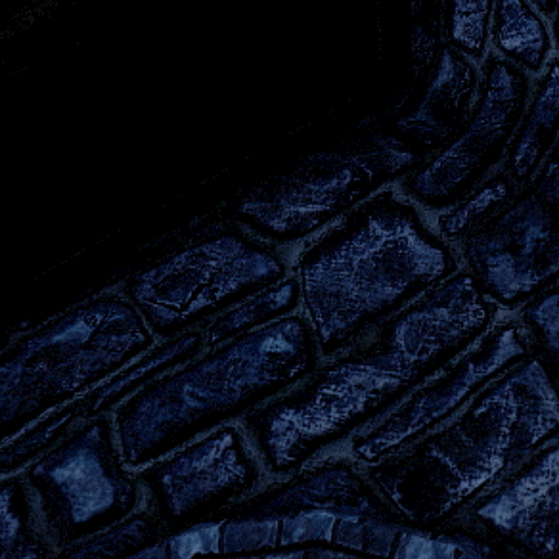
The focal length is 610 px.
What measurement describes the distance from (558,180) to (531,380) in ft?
3.37

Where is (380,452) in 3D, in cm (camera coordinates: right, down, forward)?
(46, 76, 288)

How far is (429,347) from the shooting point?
3064 mm

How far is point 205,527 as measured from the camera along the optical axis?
2.78m

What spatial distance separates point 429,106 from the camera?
3.64 m

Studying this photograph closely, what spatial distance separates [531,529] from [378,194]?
1.81 m

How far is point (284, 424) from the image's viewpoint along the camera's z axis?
301 centimetres

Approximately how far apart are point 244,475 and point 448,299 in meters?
1.31

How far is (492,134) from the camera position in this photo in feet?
11.0

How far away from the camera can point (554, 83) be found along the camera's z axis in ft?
9.13

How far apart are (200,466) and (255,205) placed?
4.78 ft

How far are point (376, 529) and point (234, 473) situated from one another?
0.68 meters

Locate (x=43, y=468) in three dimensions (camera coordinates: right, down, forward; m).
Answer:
(-1.11, 0.86, 3.10)

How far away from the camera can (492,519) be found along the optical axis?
269 cm

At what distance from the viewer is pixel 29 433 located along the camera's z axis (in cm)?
319

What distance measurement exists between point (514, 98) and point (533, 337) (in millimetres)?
1240

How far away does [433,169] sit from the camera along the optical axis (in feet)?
11.6

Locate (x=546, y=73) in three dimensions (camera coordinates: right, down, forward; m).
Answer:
(1.29, -0.99, 2.79)
